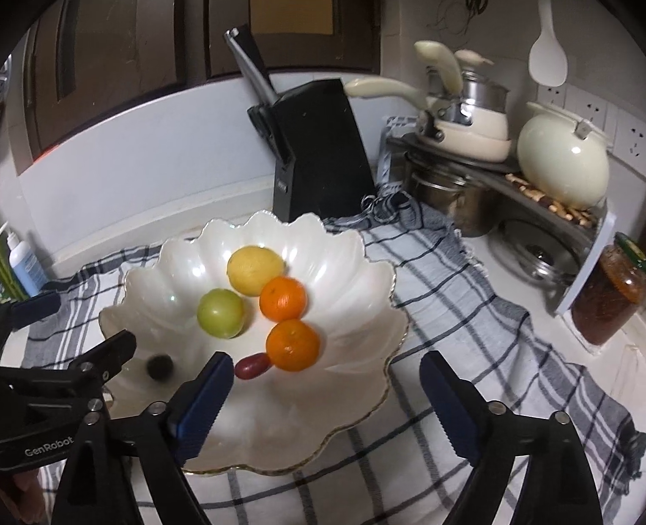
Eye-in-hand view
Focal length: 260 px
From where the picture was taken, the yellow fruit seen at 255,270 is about 0.260 meters away.
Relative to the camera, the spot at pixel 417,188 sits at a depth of 0.399 meters.
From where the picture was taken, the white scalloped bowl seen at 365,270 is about 0.254 meters away.
